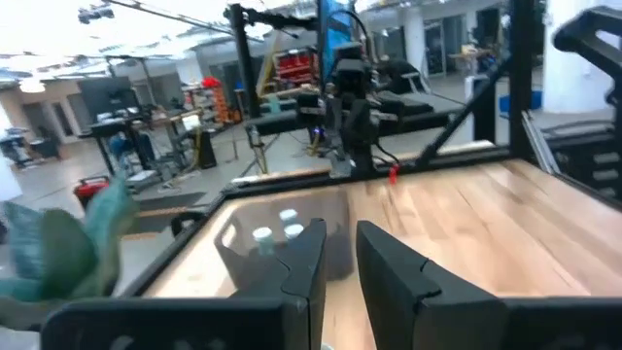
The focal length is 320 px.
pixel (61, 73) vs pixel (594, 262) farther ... pixel (61, 73)
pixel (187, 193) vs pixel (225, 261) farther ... pixel (187, 193)
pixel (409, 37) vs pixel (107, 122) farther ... pixel (409, 37)
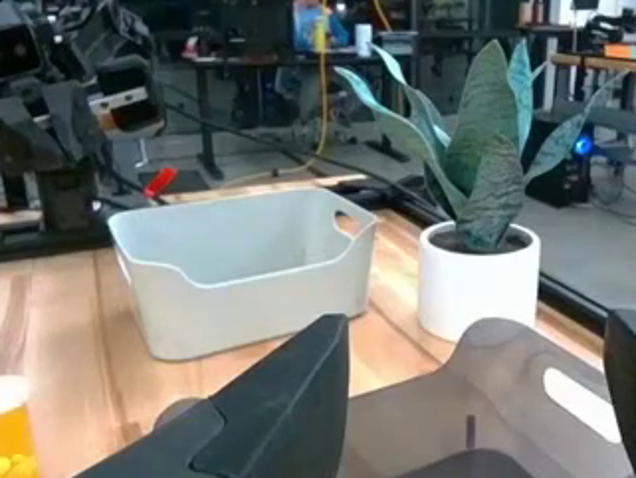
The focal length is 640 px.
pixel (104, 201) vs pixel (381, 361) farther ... pixel (104, 201)
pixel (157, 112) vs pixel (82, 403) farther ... pixel (157, 112)
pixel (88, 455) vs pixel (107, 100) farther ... pixel (107, 100)
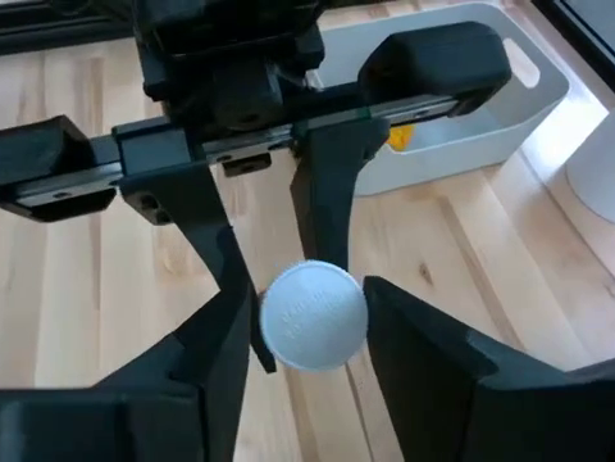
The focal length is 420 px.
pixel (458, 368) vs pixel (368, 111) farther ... pixel (368, 111)
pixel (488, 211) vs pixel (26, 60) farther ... pixel (26, 60)
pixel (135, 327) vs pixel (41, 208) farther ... pixel (135, 327)
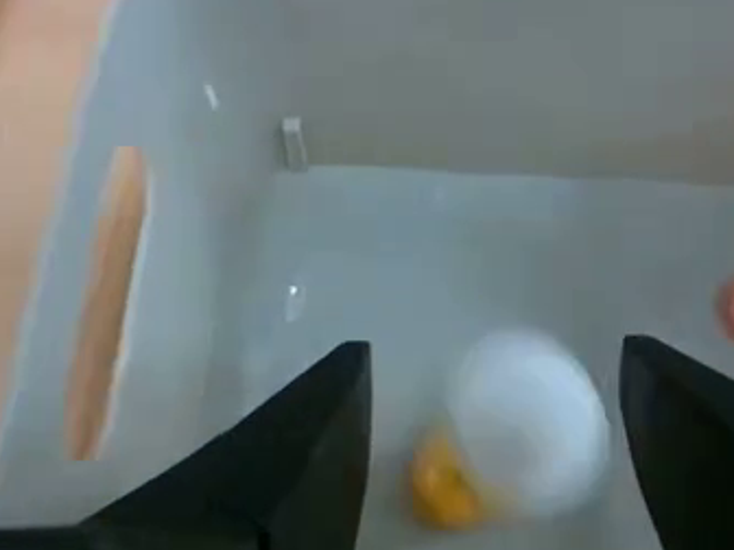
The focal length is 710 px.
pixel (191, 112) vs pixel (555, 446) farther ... pixel (191, 112)
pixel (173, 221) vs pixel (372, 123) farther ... pixel (372, 123)
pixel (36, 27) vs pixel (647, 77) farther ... pixel (36, 27)
